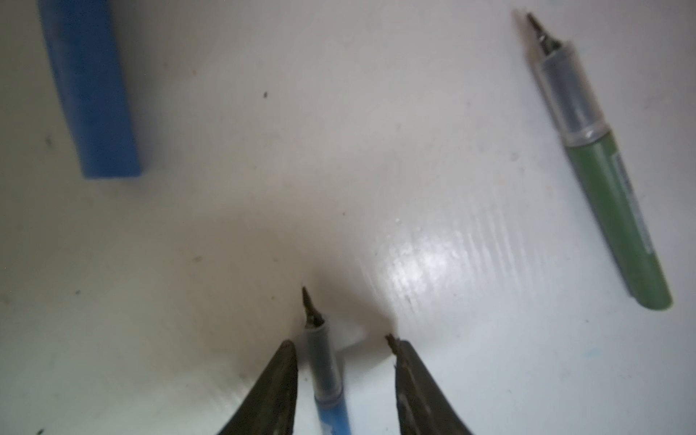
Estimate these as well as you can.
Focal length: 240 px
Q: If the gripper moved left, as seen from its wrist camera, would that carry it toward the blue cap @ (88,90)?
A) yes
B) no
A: A
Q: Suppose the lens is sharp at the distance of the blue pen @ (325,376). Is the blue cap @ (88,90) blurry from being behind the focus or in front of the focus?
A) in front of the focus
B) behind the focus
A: A
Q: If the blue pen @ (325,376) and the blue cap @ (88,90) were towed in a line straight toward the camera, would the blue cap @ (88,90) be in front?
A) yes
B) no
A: A
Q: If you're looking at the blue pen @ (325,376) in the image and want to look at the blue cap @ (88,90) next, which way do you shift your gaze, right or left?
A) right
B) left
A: B
